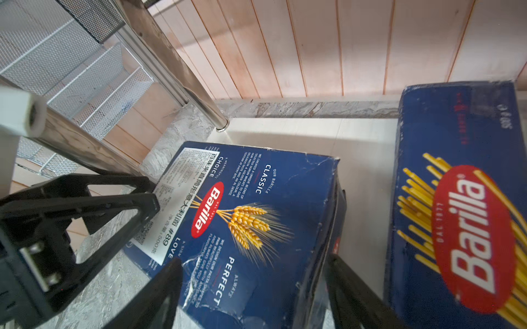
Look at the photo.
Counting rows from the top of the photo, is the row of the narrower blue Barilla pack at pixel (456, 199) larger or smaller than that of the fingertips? Smaller.
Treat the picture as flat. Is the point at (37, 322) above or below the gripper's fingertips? Below.
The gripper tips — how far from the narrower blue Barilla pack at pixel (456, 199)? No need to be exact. About 14 cm.
